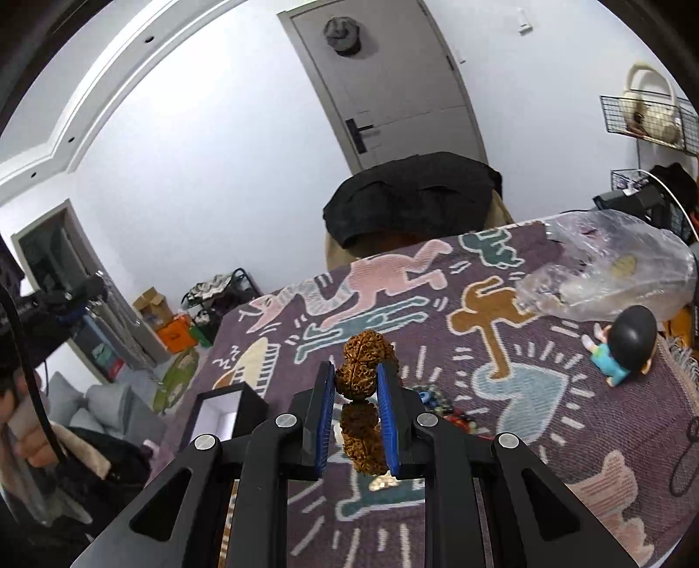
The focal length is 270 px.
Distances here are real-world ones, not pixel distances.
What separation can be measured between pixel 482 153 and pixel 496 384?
1707 mm

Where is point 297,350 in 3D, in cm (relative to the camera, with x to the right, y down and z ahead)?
(-9.7, 8.4, 44.9)

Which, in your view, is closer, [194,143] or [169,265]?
[194,143]

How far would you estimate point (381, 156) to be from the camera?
149.3cm

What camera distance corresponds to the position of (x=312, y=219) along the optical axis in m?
1.748

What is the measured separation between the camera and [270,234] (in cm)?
181.1

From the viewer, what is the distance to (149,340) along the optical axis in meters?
2.218

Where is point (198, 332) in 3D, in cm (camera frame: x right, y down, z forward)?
(-137.8, 28.2, 209.2)

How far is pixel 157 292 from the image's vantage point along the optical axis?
6.925ft

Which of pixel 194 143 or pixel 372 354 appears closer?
pixel 372 354

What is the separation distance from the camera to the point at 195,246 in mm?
1852

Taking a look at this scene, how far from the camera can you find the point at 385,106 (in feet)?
4.273

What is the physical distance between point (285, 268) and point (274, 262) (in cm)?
9.4

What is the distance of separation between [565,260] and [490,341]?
0.556 feet

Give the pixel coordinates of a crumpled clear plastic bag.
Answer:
[612,271]

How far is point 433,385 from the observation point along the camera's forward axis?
0.298 metres

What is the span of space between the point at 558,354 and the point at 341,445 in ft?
0.910

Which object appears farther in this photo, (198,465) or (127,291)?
(127,291)
